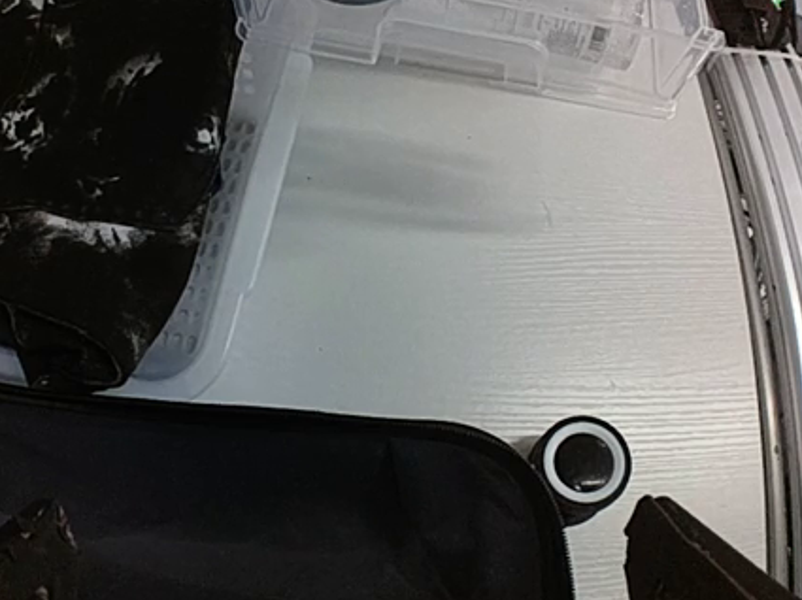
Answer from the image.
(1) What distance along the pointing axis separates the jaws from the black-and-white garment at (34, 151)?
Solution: Approximately 23.9 cm.
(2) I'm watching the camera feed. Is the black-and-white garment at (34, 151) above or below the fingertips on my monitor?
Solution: Above.
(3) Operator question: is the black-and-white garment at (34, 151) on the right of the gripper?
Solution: nope
